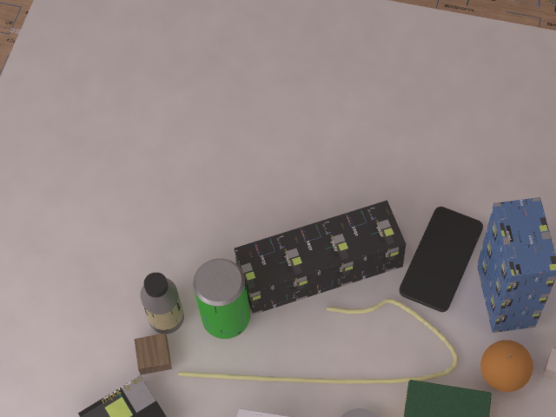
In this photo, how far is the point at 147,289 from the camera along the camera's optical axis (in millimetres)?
1475

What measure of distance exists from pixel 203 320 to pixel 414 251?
1.022 feet

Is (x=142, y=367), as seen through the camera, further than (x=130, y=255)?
No

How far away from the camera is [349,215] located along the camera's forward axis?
156.0 cm

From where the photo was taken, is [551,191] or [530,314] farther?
[551,191]

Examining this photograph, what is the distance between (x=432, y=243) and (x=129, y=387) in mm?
458

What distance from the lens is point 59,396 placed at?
153.4 centimetres

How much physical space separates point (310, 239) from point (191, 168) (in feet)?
0.793

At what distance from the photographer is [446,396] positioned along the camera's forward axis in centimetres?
147.5

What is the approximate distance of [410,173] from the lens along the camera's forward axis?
1671 mm

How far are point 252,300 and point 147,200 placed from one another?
0.243 meters

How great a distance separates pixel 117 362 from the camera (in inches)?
61.16

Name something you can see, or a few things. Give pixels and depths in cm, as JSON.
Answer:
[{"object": "phone", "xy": [440, 259], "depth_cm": 159.7}, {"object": "bottle", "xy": [162, 303], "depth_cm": 149.3}]

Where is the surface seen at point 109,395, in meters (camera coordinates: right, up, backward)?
(-0.219, -0.242, -1.502)

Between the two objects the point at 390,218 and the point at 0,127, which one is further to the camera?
the point at 0,127

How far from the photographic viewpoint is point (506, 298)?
4.758 feet

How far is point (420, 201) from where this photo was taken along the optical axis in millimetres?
1650

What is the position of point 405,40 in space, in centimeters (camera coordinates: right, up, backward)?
(19.5, 25.7, -177.9)
